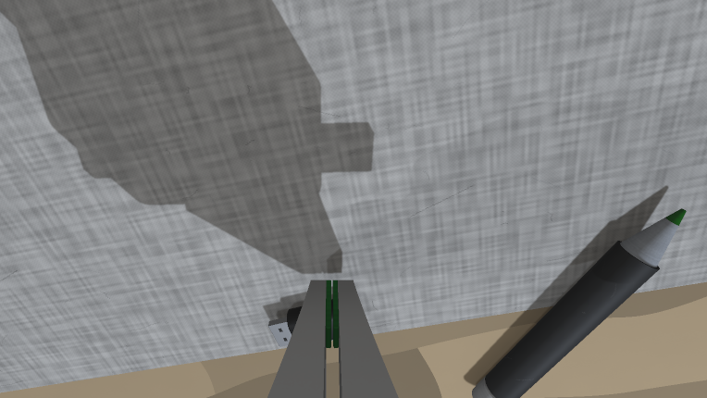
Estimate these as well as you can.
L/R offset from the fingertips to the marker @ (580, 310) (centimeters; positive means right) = 10.1
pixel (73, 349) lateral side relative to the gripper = left
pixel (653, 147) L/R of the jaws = right
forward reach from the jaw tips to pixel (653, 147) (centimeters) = 0.8
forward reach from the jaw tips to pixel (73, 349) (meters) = 0.008
